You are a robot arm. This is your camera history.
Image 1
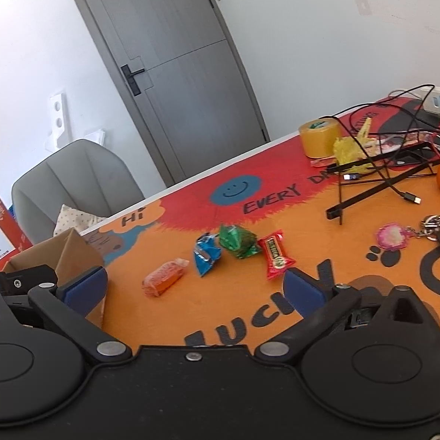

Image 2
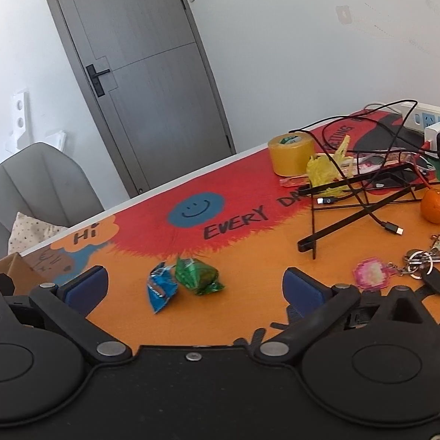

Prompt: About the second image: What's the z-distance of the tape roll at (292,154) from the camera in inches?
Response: 16.1

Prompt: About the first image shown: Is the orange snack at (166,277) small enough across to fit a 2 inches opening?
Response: yes

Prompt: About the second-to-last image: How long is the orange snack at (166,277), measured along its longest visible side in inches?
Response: 2.6

